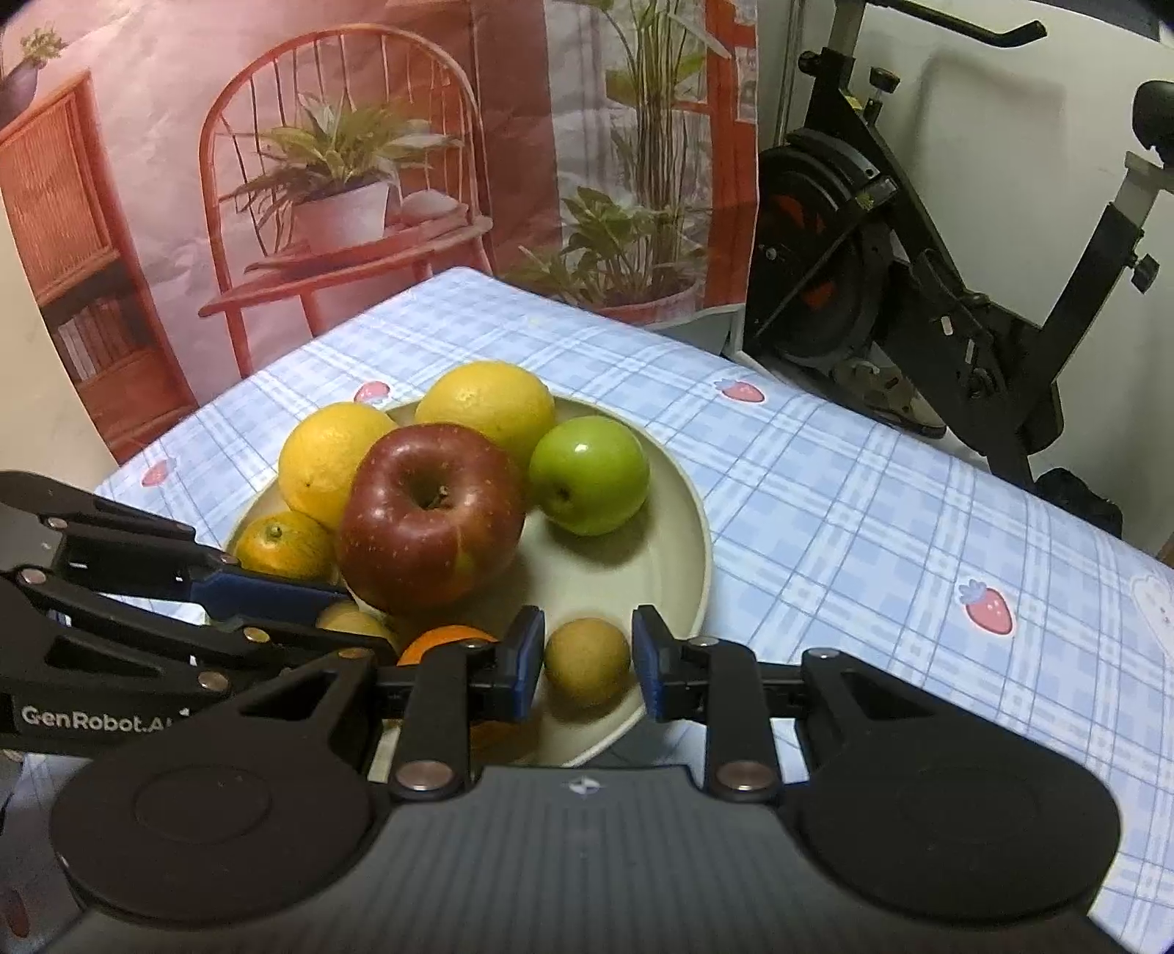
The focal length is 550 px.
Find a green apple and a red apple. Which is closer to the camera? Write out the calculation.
Green apple: pixel (588, 468), depth ~ 19.4 cm
Red apple: pixel (434, 514), depth ~ 16.0 cm
Comparison: 16.0 < 19.4
Closer: red apple
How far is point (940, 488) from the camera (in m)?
0.232
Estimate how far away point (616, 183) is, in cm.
77.7
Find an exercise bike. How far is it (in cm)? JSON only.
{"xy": [829, 293], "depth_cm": 92.3}
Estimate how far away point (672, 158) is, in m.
0.778
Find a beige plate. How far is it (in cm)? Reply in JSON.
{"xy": [658, 558], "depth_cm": 20.4}
